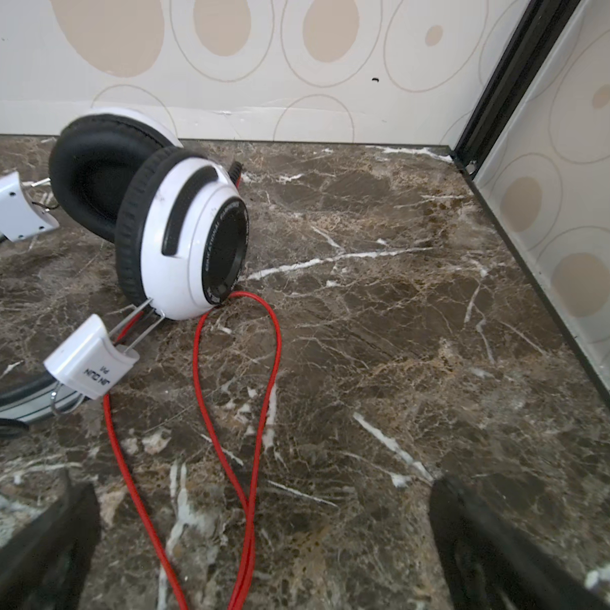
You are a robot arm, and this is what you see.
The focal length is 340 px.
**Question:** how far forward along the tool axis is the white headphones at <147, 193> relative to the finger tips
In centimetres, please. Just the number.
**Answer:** 12.9

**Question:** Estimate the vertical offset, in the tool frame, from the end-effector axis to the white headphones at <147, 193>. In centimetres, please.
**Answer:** 5.2 up

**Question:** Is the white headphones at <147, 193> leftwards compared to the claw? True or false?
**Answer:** true

